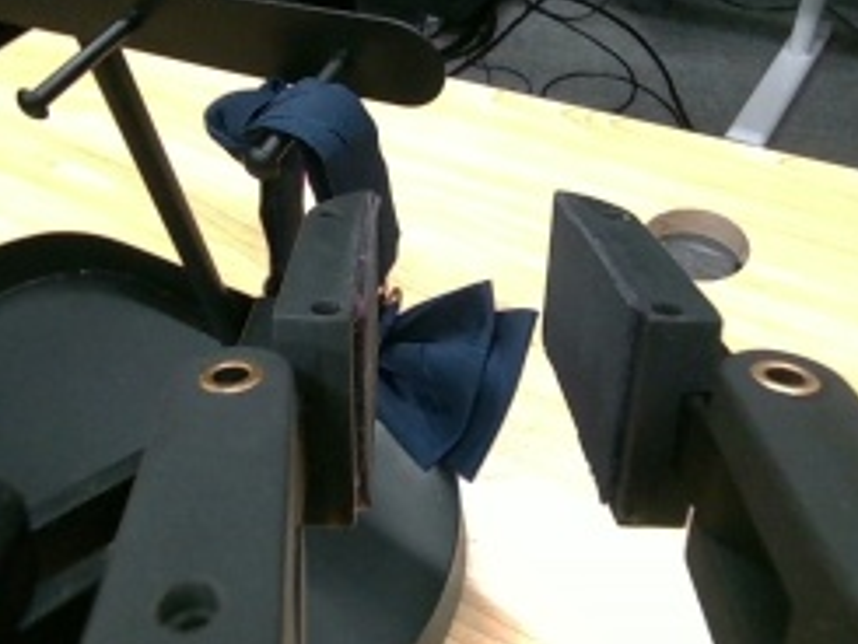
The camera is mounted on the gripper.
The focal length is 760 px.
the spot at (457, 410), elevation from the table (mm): 93
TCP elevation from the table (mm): 189
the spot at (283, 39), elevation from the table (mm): 181
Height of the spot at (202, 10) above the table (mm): 186
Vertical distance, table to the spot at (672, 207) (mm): 0
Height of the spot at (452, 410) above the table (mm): 93
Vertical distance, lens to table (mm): 272
